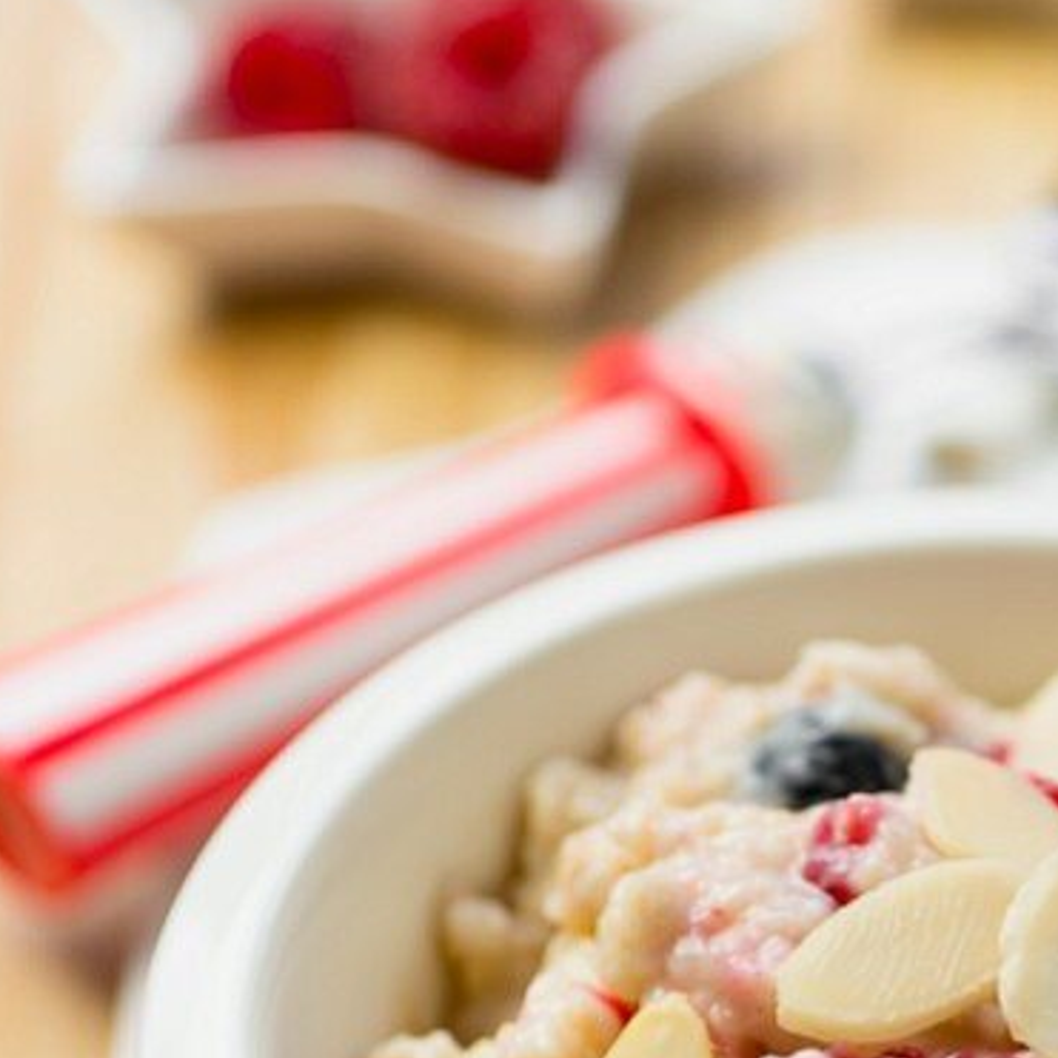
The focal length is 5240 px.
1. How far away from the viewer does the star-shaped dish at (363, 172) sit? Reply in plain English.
Roughly 54.4 centimeters from the viewpoint.
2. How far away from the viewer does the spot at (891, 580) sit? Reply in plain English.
Roughly 39.8 centimeters from the viewpoint.
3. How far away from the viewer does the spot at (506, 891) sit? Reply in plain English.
Roughly 39.2 centimeters from the viewpoint.
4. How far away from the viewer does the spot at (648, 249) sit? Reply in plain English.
Roughly 56.4 centimeters from the viewpoint.
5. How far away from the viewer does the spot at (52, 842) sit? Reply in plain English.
Roughly 44.5 centimeters from the viewpoint.
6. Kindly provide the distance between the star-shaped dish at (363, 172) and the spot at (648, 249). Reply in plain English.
Best guess: 3.5 centimeters.
